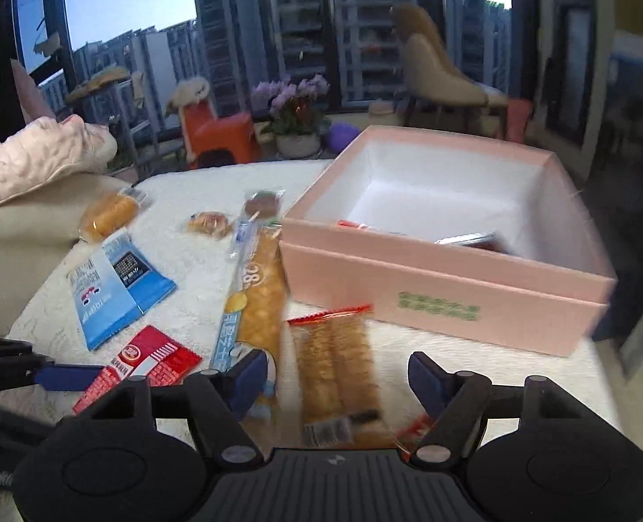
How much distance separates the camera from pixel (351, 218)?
About 0.306 meters from the camera.
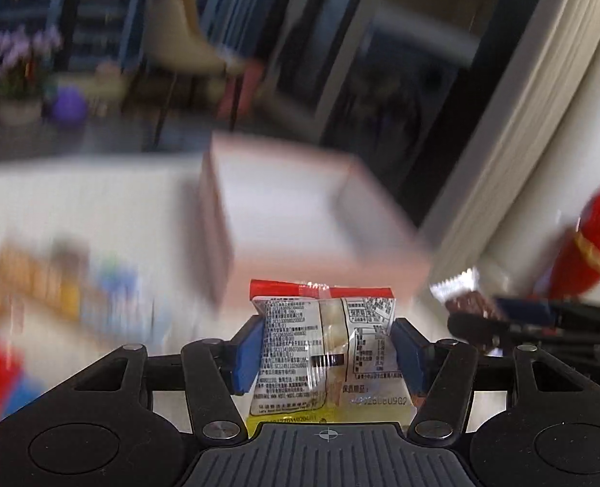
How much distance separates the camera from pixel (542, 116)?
About 0.984 meters from the camera.
